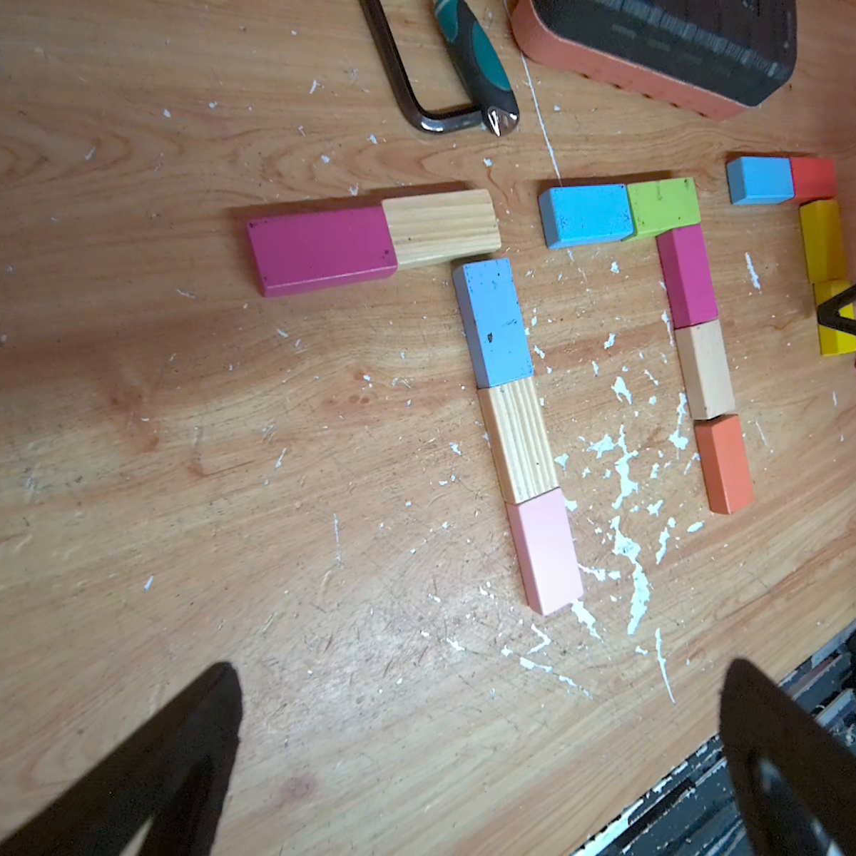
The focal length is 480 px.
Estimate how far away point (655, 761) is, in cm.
31.1
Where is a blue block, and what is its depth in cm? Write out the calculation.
Pixel: (484, 287)
Edges: (464, 329), (522, 315)
Span in the image = √((522 − 464)² + (329 − 315)²) = 60 px
Physical span ≈ 3.2 cm
Distance from the camera = focal length × physical span / span in the image = 480 × 3.2 / 60 = 25.6 cm
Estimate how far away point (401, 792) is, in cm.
23.6
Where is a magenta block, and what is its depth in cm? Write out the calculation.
Pixel: (327, 247)
Edges: (255, 260), (390, 235)
Span in the image = √((390 − 255)² + (260 − 235)²) = 137 px
Physical span ≈ 6.0 cm
Distance from the camera = focal length × physical span / span in the image = 480 × 6.0 / 137 = 21.0 cm
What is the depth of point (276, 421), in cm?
21.5
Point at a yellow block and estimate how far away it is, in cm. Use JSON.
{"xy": [822, 236], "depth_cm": 39.0}
